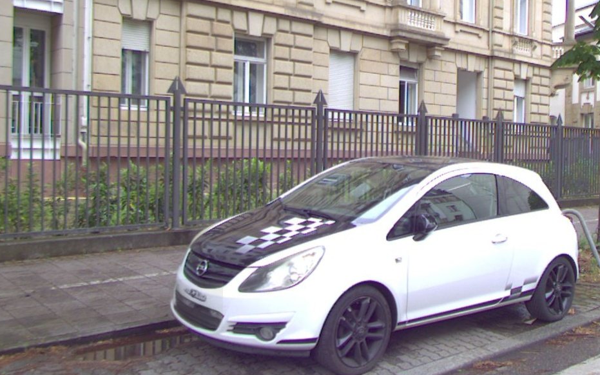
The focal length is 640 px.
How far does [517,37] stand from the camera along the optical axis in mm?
23343

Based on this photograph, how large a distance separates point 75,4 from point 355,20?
26.0 feet

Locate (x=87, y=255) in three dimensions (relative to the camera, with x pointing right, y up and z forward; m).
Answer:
(-2.52, -0.77, 7.83)

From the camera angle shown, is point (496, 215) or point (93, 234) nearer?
point (496, 215)

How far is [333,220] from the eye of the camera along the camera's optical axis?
4.73 metres

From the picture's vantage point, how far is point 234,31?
16.2 metres

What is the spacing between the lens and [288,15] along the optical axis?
1690 cm

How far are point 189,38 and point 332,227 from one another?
37.6ft

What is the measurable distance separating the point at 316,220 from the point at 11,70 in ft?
37.3

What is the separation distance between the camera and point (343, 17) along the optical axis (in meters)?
18.2

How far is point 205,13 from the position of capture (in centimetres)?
1533

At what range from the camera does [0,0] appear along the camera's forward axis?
1276 centimetres

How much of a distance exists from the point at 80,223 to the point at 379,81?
12523mm

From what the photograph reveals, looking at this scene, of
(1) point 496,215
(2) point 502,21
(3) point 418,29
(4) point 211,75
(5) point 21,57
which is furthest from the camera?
(2) point 502,21

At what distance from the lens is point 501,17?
22.8 metres

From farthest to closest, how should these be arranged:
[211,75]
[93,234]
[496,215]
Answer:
[211,75] > [93,234] > [496,215]

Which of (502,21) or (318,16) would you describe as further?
(502,21)

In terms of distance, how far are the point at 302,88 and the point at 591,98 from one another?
24560 mm

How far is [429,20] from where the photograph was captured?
20152 mm

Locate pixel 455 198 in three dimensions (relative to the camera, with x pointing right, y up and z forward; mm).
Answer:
(1655, -109, 6688)

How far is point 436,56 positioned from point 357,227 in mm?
17508

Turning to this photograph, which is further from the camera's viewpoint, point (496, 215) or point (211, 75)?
point (211, 75)

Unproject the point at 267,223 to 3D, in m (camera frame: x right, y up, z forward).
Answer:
(-0.23, -0.25, 4.83)
